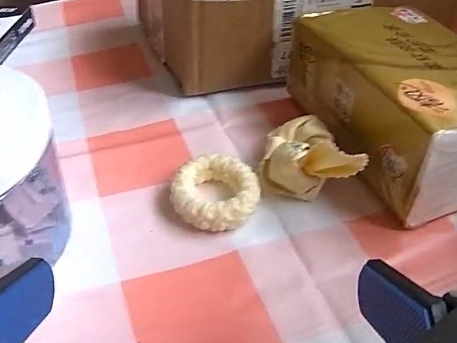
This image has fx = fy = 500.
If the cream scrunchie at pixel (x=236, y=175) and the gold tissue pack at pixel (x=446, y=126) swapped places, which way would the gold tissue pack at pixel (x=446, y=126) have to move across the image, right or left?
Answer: left
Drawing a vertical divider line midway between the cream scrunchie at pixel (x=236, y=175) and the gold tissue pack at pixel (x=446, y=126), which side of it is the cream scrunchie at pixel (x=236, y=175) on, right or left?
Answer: left
